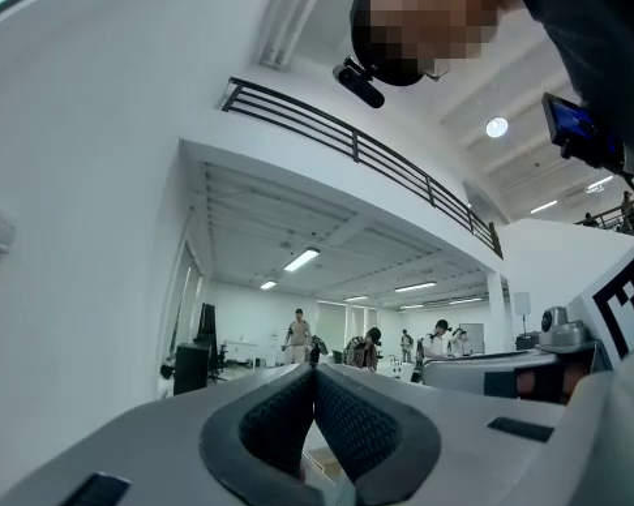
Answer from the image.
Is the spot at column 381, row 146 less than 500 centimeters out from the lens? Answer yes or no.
Yes.
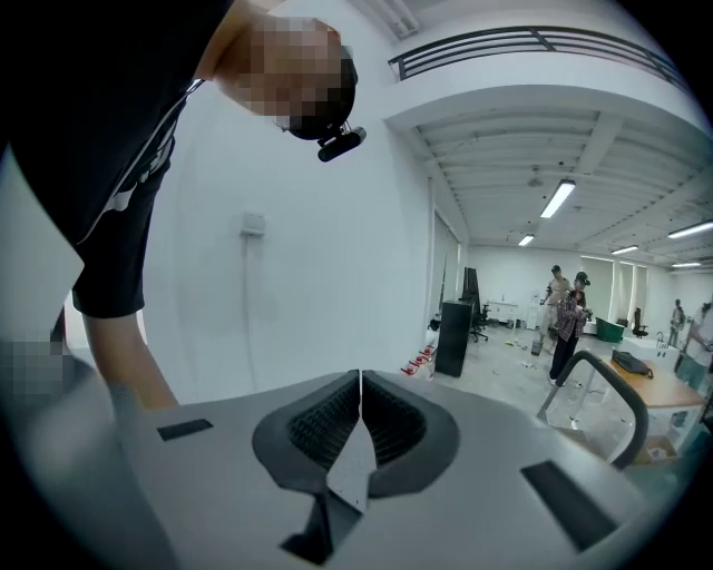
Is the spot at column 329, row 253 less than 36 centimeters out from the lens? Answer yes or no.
No.
